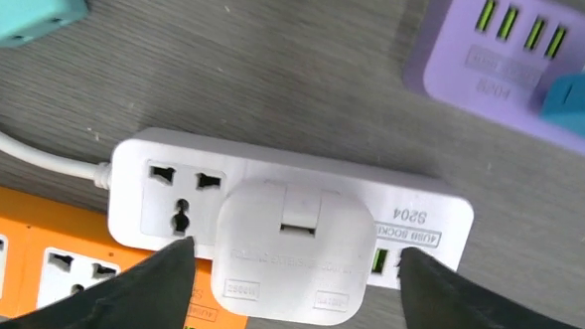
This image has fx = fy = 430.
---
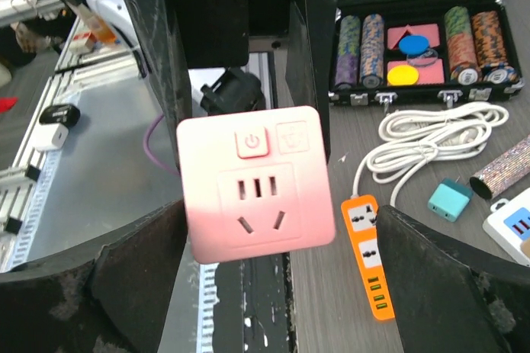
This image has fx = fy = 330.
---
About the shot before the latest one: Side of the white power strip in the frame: left.
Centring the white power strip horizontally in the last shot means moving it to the left.
